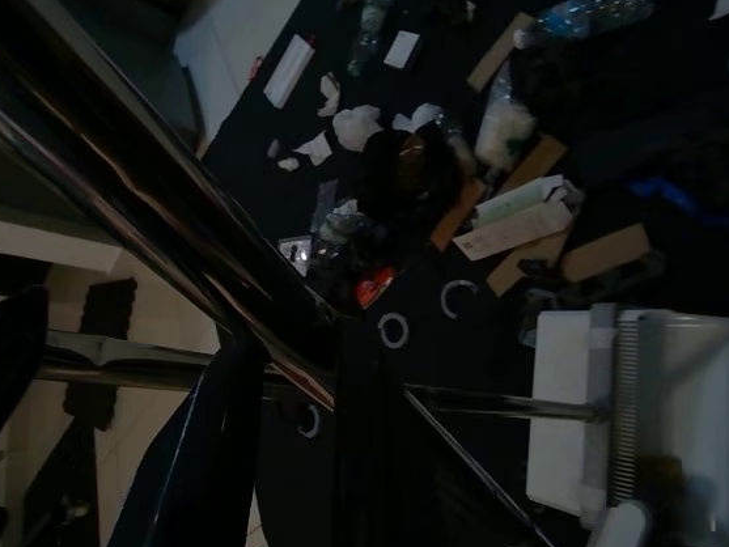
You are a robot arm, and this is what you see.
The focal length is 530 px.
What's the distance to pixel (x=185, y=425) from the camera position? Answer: 0.075 m.
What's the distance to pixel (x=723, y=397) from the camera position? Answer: 0.563 m.
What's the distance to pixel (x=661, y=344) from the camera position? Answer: 0.597 m.
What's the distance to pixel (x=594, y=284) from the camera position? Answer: 0.676 m.
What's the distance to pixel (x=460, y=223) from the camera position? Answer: 0.829 m.
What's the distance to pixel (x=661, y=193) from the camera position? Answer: 0.639 m.
